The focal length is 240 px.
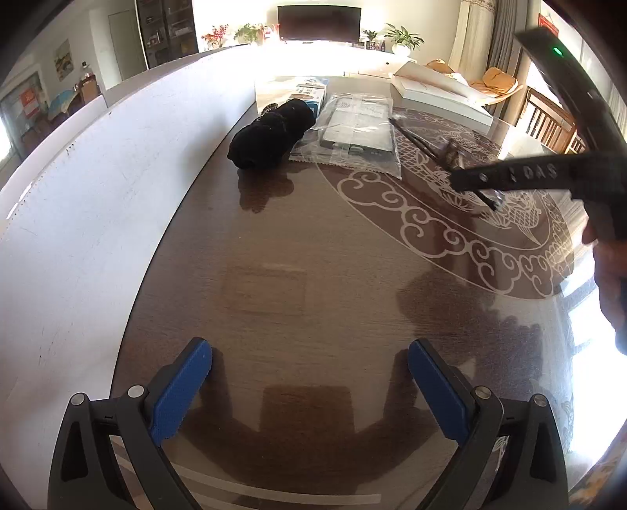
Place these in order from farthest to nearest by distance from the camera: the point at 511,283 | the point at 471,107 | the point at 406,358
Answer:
the point at 471,107, the point at 511,283, the point at 406,358

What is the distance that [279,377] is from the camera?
0.344 feet

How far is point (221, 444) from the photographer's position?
3.39 inches

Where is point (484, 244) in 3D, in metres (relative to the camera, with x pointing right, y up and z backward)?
(0.136, 0.021, -0.147)

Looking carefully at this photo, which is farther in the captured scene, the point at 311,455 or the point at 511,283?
the point at 511,283

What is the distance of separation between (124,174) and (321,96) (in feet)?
0.82

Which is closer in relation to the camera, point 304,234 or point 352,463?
point 352,463

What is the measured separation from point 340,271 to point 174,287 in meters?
0.10

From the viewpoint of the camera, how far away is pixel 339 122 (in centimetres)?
21.9

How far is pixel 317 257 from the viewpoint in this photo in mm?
140

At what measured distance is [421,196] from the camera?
0.17 meters

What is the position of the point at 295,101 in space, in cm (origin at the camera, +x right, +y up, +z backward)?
(-1.1, 15.5, -17.8)

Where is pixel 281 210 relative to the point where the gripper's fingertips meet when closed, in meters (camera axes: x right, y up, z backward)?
(-0.017, 0.076, -0.030)

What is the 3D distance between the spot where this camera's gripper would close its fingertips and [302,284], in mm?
28

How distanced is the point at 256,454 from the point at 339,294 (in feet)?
0.30

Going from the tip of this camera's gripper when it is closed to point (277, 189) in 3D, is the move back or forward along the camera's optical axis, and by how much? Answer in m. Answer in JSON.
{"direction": "forward", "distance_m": 0.042}

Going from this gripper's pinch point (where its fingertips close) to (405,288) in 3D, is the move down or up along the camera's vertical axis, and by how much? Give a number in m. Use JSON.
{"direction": "up", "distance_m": 0.025}

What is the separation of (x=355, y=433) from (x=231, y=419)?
0.06 metres

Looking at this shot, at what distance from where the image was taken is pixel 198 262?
0.14m

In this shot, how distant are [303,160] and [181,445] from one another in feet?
0.72

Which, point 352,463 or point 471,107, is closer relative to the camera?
point 352,463

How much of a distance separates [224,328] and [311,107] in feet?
0.83

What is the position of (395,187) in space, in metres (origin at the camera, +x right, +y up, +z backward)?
(0.071, 0.068, -0.176)

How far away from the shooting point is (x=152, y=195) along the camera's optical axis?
0.425ft

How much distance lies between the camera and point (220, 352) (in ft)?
0.36

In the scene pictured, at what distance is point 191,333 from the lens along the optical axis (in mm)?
115

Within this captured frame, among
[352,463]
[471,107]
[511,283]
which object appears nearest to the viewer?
[352,463]
